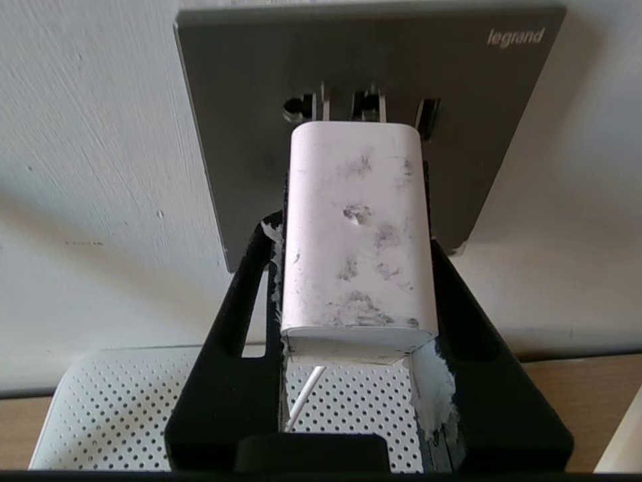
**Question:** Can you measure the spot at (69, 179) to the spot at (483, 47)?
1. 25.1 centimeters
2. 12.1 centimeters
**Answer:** 2

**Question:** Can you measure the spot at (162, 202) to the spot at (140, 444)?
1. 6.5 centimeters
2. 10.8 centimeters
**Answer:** 2

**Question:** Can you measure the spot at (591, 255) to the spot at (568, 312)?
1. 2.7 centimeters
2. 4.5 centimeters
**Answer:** 2

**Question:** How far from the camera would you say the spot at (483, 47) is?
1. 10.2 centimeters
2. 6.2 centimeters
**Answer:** 1

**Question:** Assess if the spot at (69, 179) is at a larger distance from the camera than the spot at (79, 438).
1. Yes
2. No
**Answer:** 2

